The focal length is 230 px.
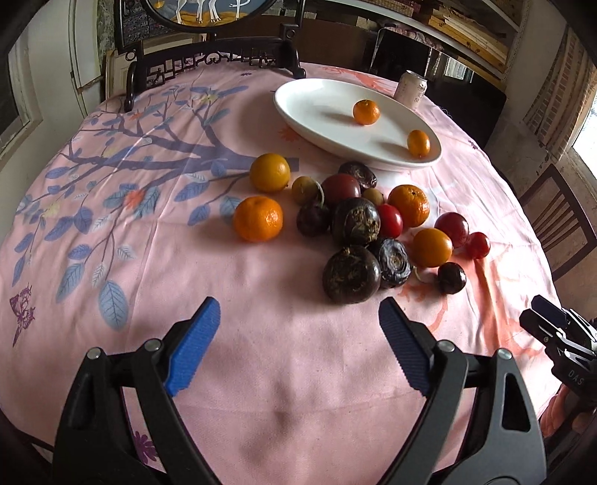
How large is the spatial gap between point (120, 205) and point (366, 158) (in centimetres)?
25.7

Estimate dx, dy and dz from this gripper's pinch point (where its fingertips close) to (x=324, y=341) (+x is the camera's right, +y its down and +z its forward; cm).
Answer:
(1.7, 3.6, 1.1)

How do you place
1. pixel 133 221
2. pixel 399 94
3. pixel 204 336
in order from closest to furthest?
pixel 204 336, pixel 133 221, pixel 399 94

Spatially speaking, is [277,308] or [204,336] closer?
[204,336]

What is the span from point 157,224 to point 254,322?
12.0 cm

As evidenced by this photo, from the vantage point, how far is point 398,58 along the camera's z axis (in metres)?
2.023

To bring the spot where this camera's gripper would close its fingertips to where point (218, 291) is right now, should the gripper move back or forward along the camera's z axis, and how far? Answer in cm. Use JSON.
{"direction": "forward", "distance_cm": 2.1}

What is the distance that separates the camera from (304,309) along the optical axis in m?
0.154

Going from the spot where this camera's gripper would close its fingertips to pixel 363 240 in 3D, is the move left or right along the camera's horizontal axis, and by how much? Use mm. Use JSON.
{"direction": "right", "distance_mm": 48}

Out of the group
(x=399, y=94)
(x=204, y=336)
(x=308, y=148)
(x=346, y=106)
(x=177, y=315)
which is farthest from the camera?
(x=399, y=94)

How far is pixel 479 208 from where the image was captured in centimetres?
25.9

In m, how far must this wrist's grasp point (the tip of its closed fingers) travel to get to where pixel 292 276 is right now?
0.038

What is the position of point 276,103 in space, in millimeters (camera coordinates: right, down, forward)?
(-28, -166, 251)

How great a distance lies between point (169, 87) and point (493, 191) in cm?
66.0

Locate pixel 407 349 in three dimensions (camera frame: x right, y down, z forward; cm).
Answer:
(4.5, 4.7, 7.9)

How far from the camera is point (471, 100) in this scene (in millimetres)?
1205

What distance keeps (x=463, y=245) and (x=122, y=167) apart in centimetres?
39.8

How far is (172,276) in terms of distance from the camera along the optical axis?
0.495 feet

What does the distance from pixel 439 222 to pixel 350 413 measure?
0.621 feet

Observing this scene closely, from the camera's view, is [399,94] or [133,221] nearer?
[133,221]

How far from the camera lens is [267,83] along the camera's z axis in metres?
0.377

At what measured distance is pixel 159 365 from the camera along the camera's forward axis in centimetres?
6.2

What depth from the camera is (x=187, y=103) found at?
302 mm

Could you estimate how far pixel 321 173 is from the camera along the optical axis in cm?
23.6

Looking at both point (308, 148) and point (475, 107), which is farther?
point (475, 107)

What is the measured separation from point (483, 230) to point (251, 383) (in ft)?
1.035

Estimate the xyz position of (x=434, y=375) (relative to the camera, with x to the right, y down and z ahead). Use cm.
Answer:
(4.8, 4.9, 5.9)
